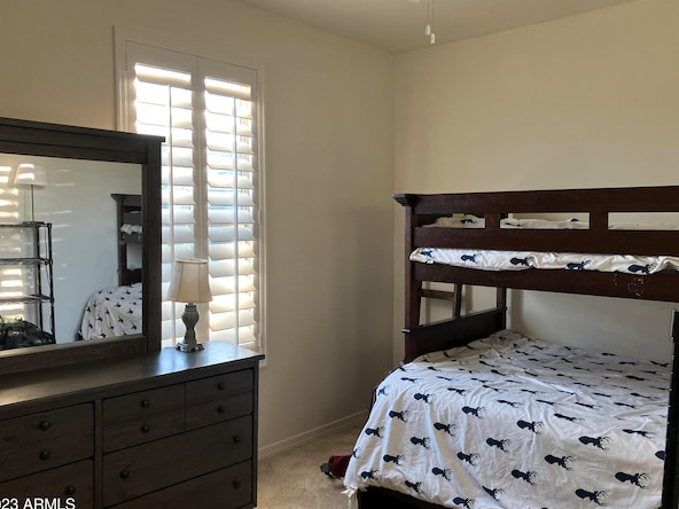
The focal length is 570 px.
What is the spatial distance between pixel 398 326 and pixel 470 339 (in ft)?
2.96

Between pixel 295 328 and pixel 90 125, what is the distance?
1.58m

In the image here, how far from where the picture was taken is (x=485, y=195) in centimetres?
249

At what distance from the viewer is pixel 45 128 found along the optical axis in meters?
2.23

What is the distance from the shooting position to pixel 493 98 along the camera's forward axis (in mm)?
3497

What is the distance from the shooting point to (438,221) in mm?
3374

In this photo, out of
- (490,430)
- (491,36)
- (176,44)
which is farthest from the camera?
(491,36)

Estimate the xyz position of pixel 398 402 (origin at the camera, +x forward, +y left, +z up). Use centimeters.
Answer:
(246, -26, -65)

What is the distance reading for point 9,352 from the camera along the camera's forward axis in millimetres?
2180

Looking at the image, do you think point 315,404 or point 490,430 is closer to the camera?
point 490,430

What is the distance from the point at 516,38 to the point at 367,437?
2462mm

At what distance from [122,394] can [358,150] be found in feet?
7.24

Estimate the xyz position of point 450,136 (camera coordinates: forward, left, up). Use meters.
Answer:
(3.71, -0.73, 0.77)

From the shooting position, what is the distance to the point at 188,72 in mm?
2803

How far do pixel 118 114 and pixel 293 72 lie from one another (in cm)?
111

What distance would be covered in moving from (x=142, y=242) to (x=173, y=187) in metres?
0.37

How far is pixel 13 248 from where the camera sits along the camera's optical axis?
7.29ft

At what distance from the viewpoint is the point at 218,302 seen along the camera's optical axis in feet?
9.86

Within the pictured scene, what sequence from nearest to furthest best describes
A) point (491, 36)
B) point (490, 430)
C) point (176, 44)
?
point (490, 430) < point (176, 44) < point (491, 36)

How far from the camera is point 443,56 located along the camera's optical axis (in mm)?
3705

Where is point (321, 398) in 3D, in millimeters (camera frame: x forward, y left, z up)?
(3587, 112, -912)

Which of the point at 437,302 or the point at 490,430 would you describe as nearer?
the point at 490,430

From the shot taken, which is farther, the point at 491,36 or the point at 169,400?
the point at 491,36
